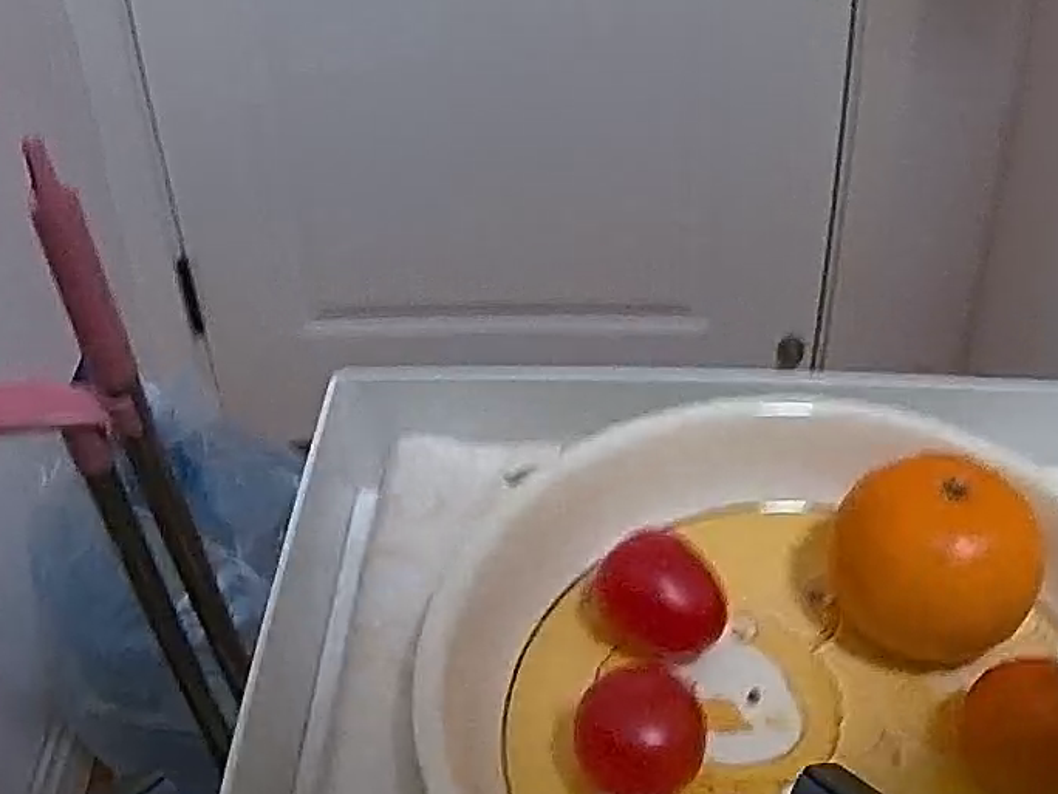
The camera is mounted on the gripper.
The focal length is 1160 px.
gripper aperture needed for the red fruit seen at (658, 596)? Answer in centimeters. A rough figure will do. My estimate is 3 centimeters.
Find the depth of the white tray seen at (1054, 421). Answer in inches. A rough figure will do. Approximately 13 inches.
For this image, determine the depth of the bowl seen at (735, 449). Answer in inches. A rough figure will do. Close to 13 inches.
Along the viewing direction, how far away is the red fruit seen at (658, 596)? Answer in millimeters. The depth is 285 millimeters.
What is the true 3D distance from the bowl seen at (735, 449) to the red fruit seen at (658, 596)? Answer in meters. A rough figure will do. Around 0.06 meters.
